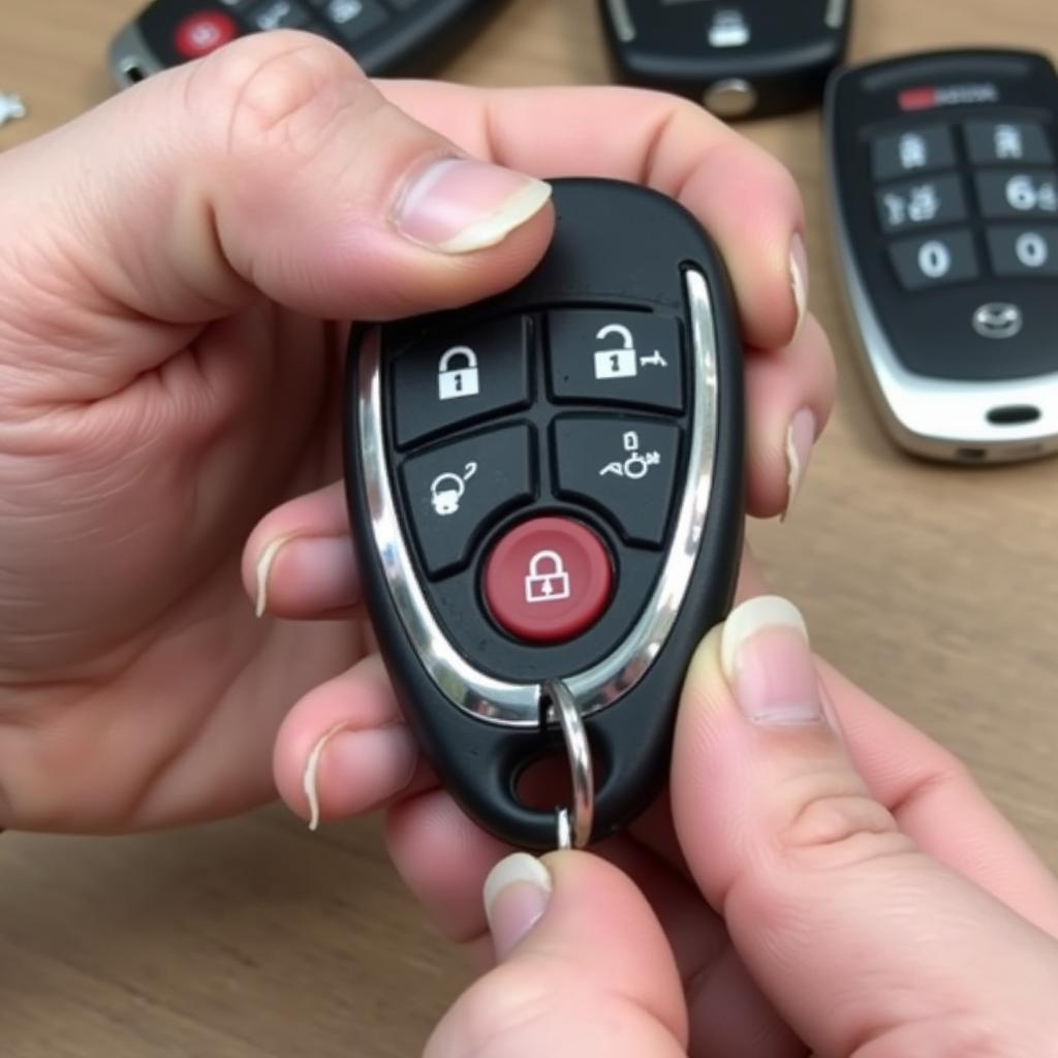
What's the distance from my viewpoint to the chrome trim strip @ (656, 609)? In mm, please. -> ~243 mm.
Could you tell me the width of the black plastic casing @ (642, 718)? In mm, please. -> ~42 mm.
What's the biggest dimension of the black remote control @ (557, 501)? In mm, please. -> ~71 mm.
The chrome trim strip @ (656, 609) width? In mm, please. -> ~40 mm.
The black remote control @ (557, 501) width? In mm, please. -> ~42 mm.
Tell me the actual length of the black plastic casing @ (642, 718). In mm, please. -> ~72 mm.
